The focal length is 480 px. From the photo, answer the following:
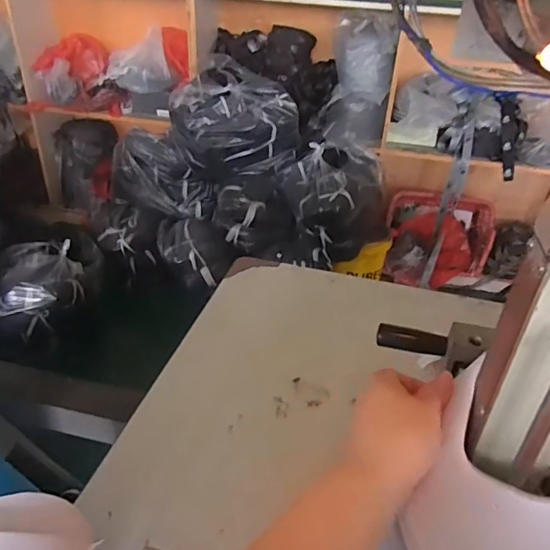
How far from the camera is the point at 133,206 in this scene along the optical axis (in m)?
1.789

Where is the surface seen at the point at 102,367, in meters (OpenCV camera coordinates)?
(-0.569, 0.306, 1.571)

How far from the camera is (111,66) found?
1.853 meters

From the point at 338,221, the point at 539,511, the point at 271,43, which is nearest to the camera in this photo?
the point at 539,511

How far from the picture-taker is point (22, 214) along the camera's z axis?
1992 mm

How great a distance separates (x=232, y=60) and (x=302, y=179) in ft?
1.707

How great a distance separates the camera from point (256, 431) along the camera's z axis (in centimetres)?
51.7

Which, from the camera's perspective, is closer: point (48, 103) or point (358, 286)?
point (358, 286)

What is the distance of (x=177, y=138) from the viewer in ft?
5.582

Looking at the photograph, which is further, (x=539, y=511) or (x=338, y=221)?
(x=338, y=221)

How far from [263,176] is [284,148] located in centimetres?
12.4

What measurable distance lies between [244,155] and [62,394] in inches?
37.81

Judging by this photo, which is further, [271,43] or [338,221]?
[271,43]

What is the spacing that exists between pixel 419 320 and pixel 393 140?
1.292 m

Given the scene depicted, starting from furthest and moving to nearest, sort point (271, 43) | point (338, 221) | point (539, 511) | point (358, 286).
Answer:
point (271, 43)
point (338, 221)
point (358, 286)
point (539, 511)

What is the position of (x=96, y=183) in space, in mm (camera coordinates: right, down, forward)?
(-786, -402, 2103)

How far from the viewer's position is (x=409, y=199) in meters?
1.980

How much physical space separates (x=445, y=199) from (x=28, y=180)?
5.764 feet

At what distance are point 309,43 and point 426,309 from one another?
1.482 meters

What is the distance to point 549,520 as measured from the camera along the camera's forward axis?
29.4 centimetres

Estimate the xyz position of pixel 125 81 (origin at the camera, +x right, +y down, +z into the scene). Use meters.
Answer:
(-0.572, -0.742, 1.825)

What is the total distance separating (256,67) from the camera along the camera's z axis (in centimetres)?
178.6

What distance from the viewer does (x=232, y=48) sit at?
1.850 metres
